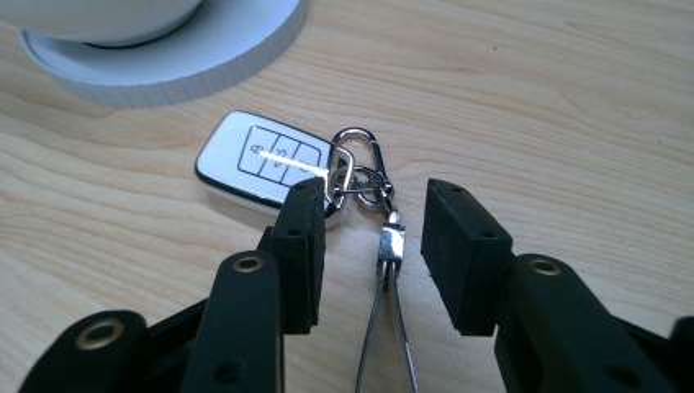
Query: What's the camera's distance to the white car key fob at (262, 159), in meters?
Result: Somewhere near 0.146 meters.
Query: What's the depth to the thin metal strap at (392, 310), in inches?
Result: I'd say 5.1 inches.
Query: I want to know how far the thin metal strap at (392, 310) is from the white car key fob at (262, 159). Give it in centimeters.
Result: Straight line: 7.8 centimeters.
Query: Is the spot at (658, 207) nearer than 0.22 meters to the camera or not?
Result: Yes
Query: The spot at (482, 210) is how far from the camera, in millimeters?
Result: Its depth is about 84 millimeters.
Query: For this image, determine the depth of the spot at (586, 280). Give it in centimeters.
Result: It's roughly 13.7 centimeters from the lens.
